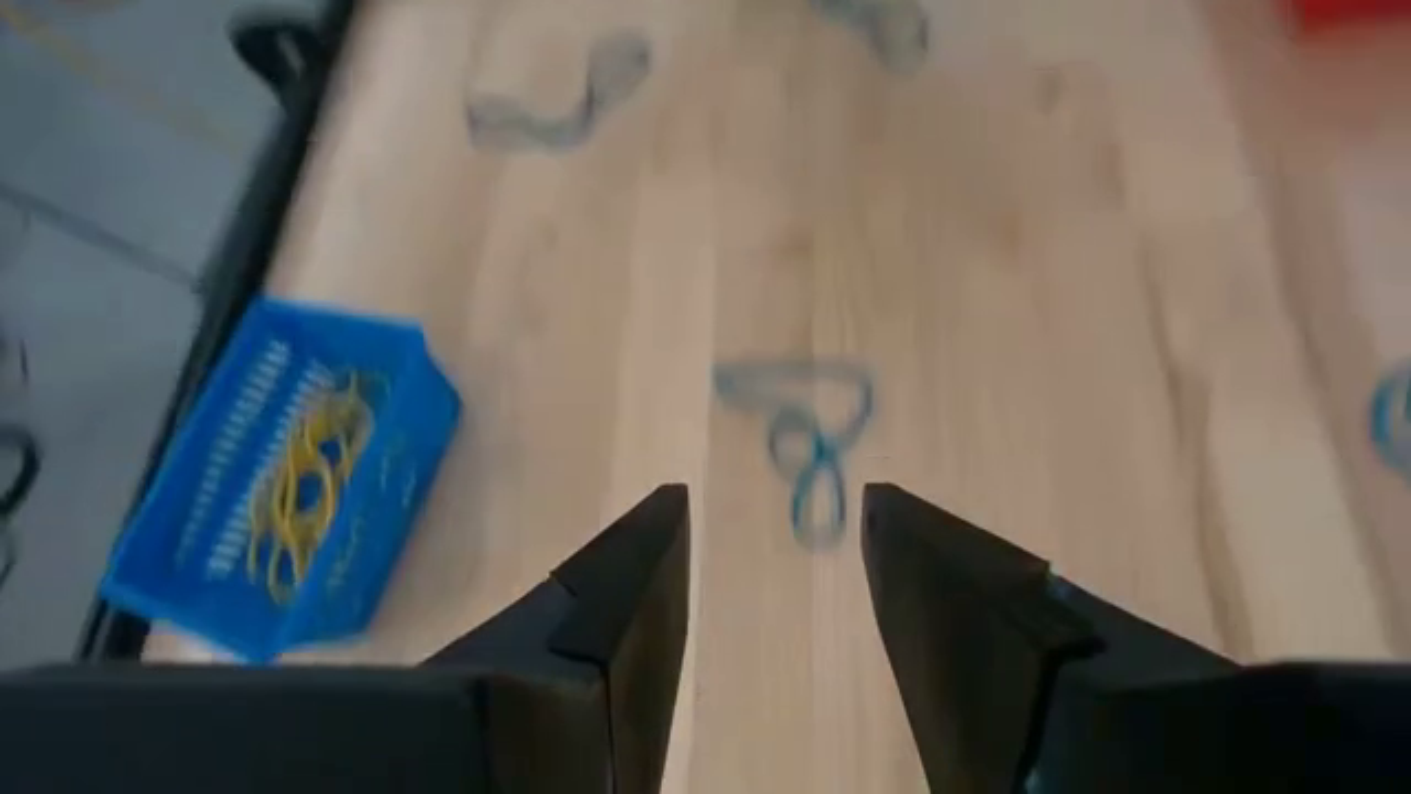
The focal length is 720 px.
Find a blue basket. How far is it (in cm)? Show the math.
Position in the image: (179, 581)
Edges: (181, 428), (408, 530)
Apparent size = sqrt((408 - 181)**2 + (530 - 428)**2) = 249 px
Real size ~ 11.8 cm
Distance from the camera = focal length * real size / apparent size = 720 * 11.8 / 249 = 34.1 cm
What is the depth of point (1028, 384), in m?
0.291
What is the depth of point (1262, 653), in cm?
23.5
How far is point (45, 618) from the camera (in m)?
1.501
